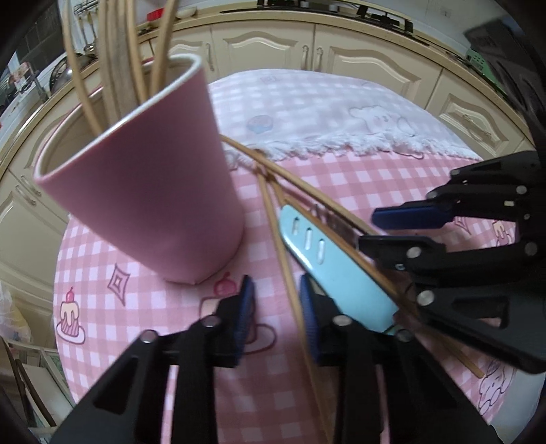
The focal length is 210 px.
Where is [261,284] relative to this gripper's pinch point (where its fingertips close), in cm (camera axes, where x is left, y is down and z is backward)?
(0.8, -0.1, 0.4)

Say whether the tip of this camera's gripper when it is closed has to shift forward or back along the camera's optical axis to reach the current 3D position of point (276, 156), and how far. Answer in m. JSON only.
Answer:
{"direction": "forward", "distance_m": 0.040}

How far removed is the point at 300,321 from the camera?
0.115 meters

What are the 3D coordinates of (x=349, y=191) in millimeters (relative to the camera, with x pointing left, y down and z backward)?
(-58, -29, -156)

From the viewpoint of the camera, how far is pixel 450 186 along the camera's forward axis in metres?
0.091

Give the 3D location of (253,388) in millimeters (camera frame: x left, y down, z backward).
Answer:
(13, 94, -97)

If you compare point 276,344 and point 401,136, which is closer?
point 276,344

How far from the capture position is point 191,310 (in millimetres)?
118

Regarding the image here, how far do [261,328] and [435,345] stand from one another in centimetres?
12.5

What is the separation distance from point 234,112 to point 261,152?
8.0 centimetres

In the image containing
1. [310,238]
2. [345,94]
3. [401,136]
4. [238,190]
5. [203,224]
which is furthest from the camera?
[345,94]

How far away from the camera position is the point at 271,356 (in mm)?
106

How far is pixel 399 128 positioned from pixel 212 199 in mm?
226

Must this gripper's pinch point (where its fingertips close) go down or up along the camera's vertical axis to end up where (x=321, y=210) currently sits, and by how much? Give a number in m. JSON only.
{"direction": "up", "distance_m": 0.047}

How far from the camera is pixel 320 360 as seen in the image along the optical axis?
0.066 metres

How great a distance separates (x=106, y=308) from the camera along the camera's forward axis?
11.4 cm

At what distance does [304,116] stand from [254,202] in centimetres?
11.8

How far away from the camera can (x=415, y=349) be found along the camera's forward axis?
55mm

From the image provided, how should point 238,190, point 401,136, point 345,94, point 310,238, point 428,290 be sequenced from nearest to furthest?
point 428,290 < point 310,238 < point 238,190 < point 401,136 < point 345,94

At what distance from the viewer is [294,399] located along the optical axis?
9.3 centimetres

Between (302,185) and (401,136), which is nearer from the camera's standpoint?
(302,185)

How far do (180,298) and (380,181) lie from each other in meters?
0.178

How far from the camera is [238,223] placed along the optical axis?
127mm

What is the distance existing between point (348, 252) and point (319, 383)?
3.21 inches

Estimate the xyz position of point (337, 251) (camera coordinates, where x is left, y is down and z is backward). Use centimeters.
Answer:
(-3.7, 1.3, -11.9)

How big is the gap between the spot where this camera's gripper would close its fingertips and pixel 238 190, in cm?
7.5

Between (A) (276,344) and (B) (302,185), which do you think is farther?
(B) (302,185)
